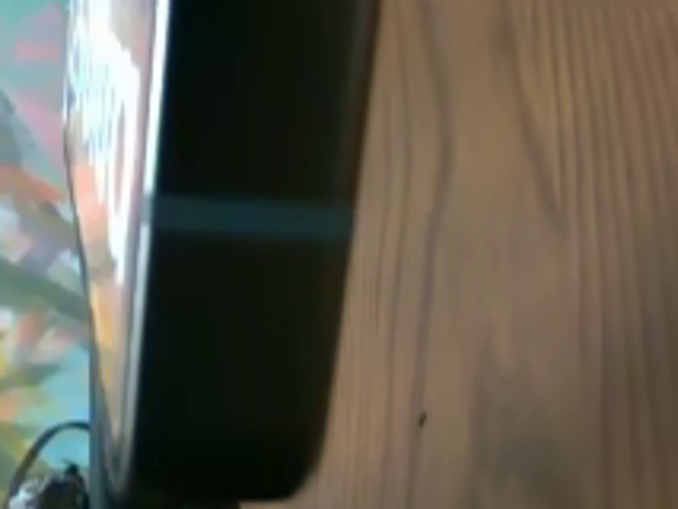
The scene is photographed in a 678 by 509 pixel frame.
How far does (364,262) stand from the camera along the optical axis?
480 mm

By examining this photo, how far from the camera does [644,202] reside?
35.6 centimetres

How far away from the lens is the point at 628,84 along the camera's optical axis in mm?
391

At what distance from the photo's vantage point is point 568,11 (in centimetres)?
44.8

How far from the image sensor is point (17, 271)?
1.089 metres

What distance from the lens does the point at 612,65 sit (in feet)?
1.330

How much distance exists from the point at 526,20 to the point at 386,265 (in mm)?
122

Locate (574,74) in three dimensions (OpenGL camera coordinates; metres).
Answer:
(0.087, 0.070, -0.422)

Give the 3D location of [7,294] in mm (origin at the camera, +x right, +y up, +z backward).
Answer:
(-368, -47, -1117)

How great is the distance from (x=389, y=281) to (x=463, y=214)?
43 mm

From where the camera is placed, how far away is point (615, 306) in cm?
34.3

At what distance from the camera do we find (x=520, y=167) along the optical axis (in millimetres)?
419

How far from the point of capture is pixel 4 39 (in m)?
0.867

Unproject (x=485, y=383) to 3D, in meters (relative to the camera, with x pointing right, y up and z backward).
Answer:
(0.047, -0.043, -0.373)
